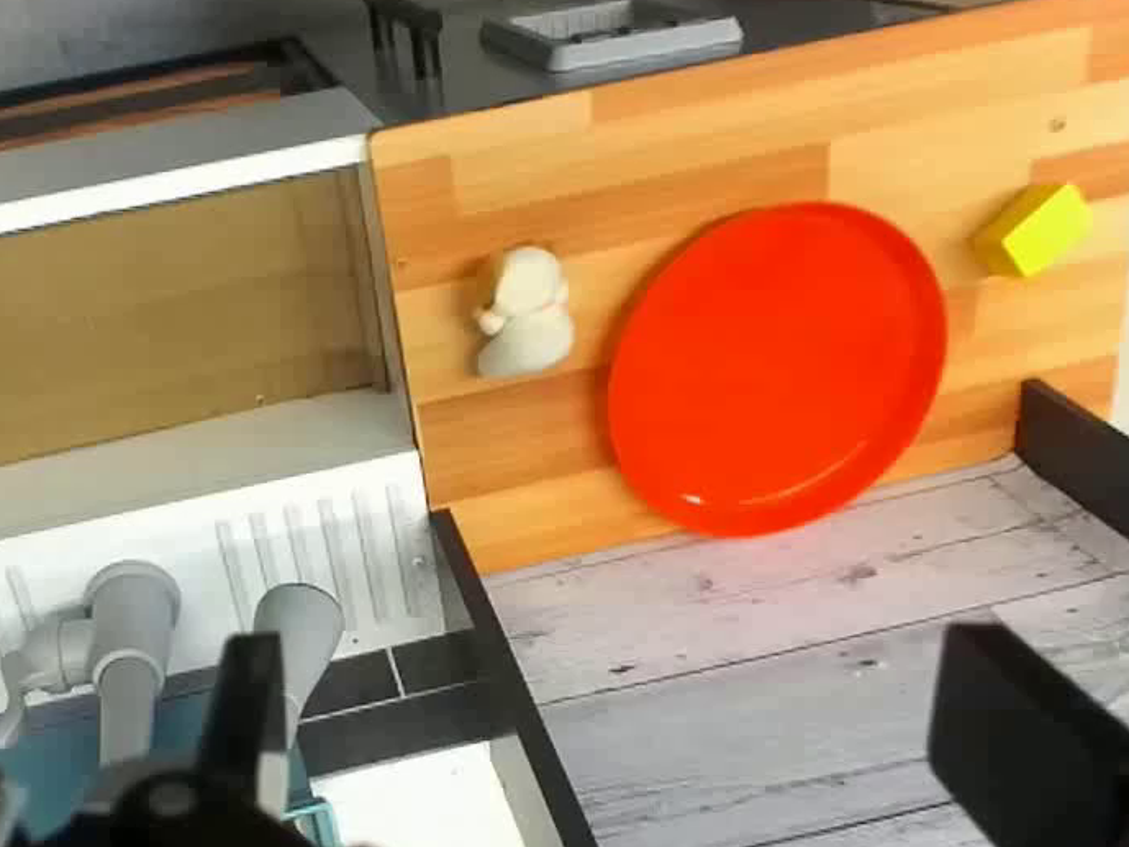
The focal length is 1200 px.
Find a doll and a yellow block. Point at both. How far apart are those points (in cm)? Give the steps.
Doll: pixel (525, 315), depth ≈ 59.6 cm
Yellow block: pixel (1033, 230), depth ≈ 60.8 cm
Difference across the image ≈ 26.1 cm
Depth difference = 60.8 − 59.6 = 1.2 cm
Total distance = √(difference across the image² + depth difference²) = √(26.1² + 1.2²) = 26.1 cm
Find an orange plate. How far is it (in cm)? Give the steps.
Location: (779, 367)
Opposite edges: (639, 500), (904, 234)
Span in pixels = √((904 − 639)² + (500 − 234)²) = 375 px
Physical span ≈ 18.9 cm
Distance from the camera = focal length × physical span / span in pixels = 1200 × 18.9 / 375 = 60.5 cm
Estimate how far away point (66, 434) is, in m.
0.687
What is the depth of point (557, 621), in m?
0.638
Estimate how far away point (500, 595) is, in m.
0.665
